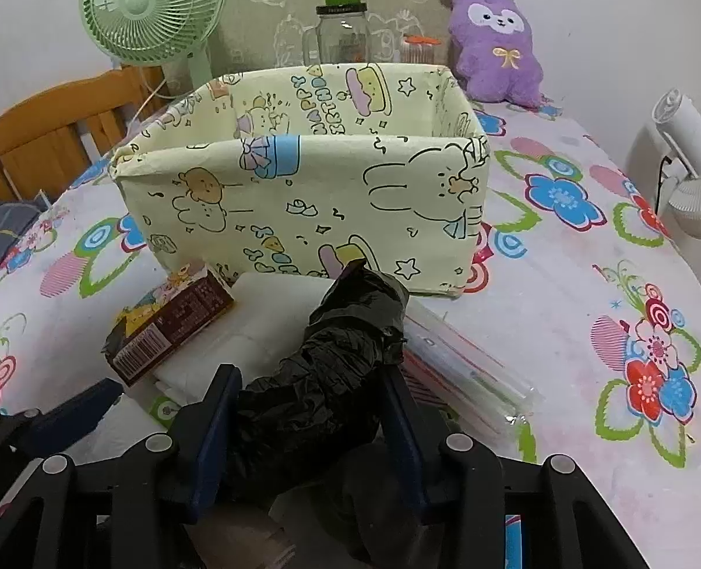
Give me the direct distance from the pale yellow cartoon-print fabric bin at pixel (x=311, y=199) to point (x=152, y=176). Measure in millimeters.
83 millimetres.
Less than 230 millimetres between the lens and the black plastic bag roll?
Yes.
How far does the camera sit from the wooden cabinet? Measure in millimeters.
Wooden cabinet not found.
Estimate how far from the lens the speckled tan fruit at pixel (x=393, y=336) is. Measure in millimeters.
Not visible.
